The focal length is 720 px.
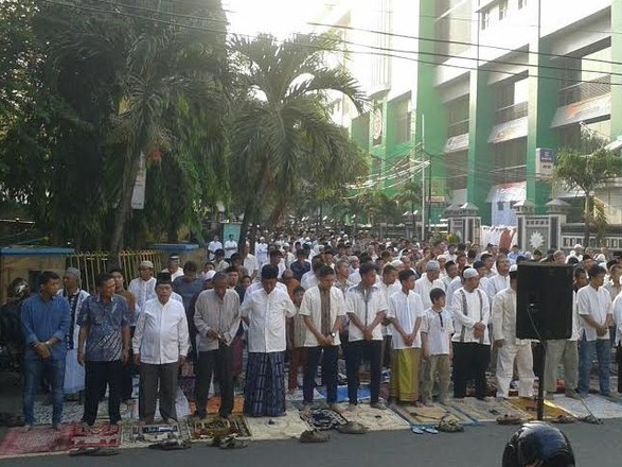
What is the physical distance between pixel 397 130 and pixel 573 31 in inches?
1088

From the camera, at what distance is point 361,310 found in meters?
8.97

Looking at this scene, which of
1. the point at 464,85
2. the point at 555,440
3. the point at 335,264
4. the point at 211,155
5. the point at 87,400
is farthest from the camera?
the point at 464,85

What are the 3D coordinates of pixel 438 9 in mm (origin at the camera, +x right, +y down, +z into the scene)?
(10687, -18838, 59852)

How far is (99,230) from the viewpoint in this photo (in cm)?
1498

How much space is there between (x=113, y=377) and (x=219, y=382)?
3.96ft

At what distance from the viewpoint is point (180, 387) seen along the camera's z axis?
9841 mm

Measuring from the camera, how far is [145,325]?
26.0ft

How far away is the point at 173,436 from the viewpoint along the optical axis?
7.56 metres

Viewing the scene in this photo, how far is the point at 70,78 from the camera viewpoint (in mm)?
13307

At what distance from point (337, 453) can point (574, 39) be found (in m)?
39.7

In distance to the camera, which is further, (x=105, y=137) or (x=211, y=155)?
(x=211, y=155)

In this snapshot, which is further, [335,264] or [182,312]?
[335,264]

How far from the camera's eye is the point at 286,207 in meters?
17.1

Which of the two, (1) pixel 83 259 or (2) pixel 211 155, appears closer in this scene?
(1) pixel 83 259

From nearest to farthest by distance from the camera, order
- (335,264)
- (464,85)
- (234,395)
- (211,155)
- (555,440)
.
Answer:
(555,440) < (234,395) < (335,264) < (211,155) < (464,85)

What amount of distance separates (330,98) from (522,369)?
8.39m

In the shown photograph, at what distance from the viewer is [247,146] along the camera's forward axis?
563 inches

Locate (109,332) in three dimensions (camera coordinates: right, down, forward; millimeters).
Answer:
(-2190, 1079, 7908)

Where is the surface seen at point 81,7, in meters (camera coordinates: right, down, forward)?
(-3.97, -3.89, 12.56)

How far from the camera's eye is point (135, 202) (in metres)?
13.4

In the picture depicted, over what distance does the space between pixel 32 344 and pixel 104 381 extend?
87cm

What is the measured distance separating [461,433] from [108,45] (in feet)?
29.1
